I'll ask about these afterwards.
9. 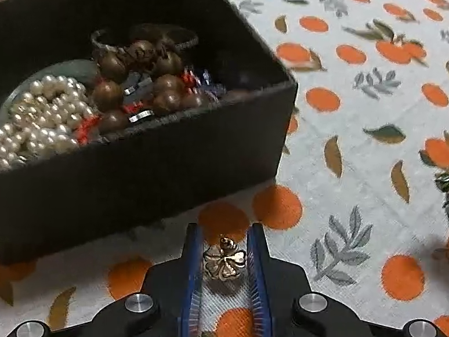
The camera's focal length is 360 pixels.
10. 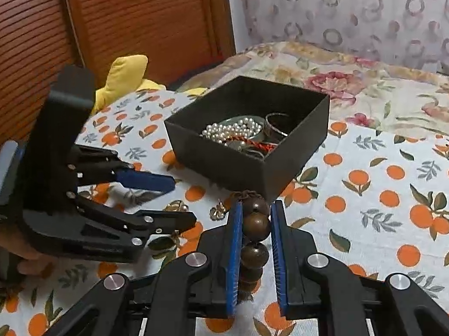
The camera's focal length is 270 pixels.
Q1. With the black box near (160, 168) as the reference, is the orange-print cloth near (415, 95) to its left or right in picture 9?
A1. right

